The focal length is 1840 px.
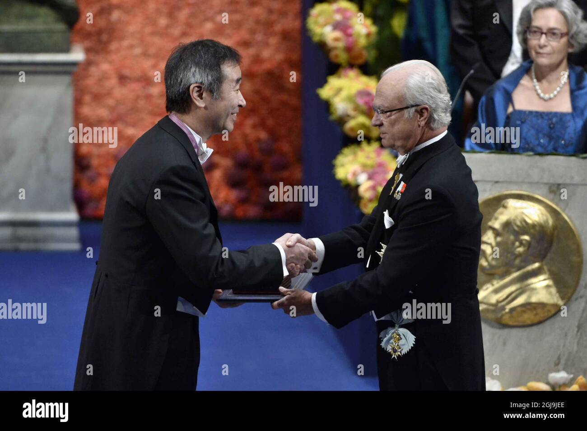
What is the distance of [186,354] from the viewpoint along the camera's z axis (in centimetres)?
595

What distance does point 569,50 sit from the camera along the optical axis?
31.4 ft

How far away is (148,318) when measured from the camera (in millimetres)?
5770

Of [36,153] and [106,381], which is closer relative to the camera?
[106,381]

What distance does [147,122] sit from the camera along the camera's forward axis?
18.4 metres

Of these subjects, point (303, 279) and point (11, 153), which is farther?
point (11, 153)

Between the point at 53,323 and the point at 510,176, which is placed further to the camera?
the point at 53,323

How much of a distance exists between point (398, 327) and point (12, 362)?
5113 mm

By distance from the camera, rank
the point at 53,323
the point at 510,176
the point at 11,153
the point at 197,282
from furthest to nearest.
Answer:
the point at 11,153
the point at 53,323
the point at 510,176
the point at 197,282

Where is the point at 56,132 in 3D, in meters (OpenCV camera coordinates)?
(-2.06, -0.73, 16.00)

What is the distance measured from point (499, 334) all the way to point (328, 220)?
458cm

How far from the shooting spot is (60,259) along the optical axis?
15516mm

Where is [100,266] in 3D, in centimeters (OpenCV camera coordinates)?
(-63, 17, 600)

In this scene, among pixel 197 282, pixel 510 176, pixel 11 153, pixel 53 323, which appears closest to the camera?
pixel 197 282

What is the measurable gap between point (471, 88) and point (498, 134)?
62 cm

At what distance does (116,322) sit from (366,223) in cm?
161

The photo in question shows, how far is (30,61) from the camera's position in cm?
1564

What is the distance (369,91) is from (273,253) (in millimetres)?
4861

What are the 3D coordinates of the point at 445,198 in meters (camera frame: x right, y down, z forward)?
(0.46, -0.05, 5.61)

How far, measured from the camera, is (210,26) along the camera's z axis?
18.1 m

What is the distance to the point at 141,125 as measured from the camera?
18328 mm

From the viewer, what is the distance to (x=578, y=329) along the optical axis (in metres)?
9.33

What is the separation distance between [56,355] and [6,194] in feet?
17.5
